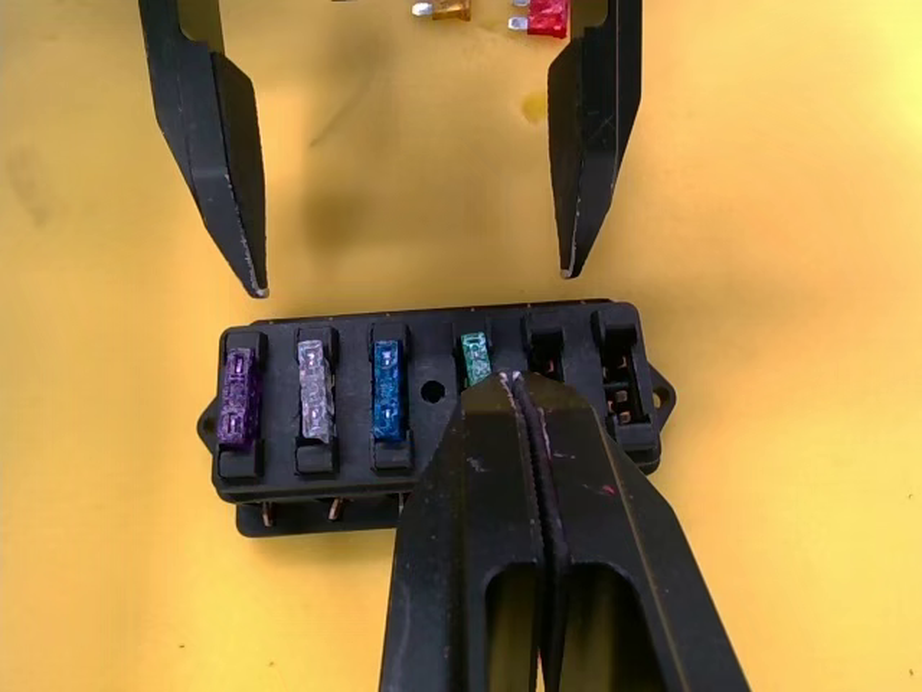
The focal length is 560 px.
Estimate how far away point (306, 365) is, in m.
0.117
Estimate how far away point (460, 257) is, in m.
0.152
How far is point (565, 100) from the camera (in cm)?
12.5
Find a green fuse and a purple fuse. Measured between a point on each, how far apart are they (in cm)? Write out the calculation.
Green fuse: at (471, 342), depth: about 11.9 cm
Purple fuse: at (238, 418), depth: about 11.3 cm
Gap in the image plane: about 4.9 cm
Depth gap = 11.9 - 11.3 = 0.6 cm
Total distance = sqrt(gap in the image plane^2 + depth gap^2) = sqrt(4.9^2 + 0.6^2) = 4.9 cm
